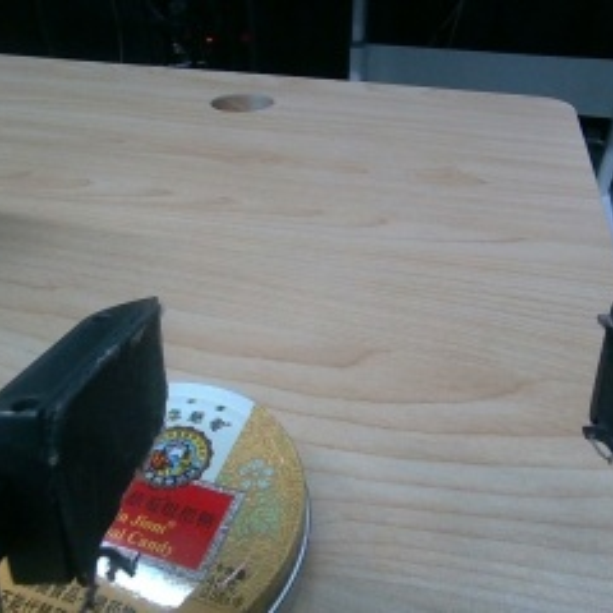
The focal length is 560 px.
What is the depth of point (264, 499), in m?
0.119
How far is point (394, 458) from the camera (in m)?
0.157
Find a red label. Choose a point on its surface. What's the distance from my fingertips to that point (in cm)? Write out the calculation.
Where the fingertips would meet: pixel (366, 348), depth: about 11.2 cm
Red label: pixel (167, 522), depth: about 11.5 cm
Ahead = object depth - fingertip depth = 11.5 - 11.2 = 0.3 cm
Right of the fingertips: about -4.1 cm
Down from the fingertips: about 3.6 cm
Straight-line distance = sqrt(ahead^2 + right^2 + down^2) = sqrt(0.3^2 + (-4.1)^2 + 3.6^2) = 5.5 cm
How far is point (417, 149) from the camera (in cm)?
34.4
